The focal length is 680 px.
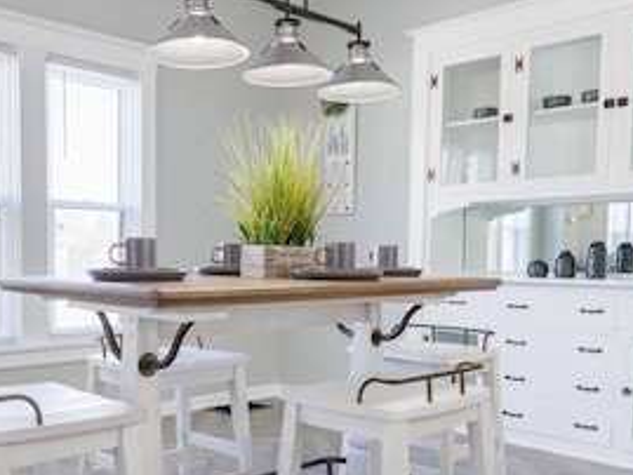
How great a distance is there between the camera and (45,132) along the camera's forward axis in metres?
3.61

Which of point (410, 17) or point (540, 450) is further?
point (410, 17)

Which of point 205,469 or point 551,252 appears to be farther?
point 551,252

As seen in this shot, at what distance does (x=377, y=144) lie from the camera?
15.1 ft

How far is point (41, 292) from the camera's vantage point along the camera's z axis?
1696 millimetres

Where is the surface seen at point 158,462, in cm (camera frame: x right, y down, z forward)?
(-42, 59, 167)

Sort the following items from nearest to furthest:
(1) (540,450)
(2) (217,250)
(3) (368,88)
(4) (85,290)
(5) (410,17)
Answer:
1. (4) (85,290)
2. (2) (217,250)
3. (3) (368,88)
4. (1) (540,450)
5. (5) (410,17)

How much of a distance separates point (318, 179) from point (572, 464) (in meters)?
2.30

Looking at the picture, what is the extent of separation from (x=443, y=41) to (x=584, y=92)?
0.87m

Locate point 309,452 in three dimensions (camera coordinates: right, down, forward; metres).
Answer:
(-0.05, 1.11, 3.41)

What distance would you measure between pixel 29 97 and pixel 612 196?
307 centimetres

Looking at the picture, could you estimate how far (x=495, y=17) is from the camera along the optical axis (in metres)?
4.06

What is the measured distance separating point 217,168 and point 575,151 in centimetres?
214

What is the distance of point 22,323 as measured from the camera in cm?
348

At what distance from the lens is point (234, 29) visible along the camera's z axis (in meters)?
4.79

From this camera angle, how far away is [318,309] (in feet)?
6.78

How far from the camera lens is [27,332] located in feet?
11.5

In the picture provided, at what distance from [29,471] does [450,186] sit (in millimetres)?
2823

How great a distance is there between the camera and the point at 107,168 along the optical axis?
4003 mm

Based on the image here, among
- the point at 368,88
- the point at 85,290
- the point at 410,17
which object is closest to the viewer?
the point at 85,290

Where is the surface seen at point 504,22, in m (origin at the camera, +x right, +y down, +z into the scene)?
(0.98, -1.14, 4.03)

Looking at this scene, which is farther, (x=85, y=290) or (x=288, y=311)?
(x=288, y=311)

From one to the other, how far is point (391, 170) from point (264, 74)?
2.03 meters
